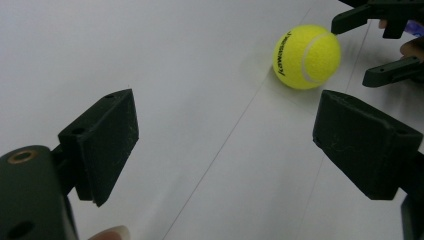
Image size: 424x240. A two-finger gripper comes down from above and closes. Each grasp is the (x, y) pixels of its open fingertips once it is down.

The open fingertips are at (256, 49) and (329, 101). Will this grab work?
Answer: No

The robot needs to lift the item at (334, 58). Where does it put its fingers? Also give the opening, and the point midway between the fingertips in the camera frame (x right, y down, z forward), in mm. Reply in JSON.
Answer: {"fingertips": [[268, 38], [339, 85]], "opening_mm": 89, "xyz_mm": [96, -63, 229]}

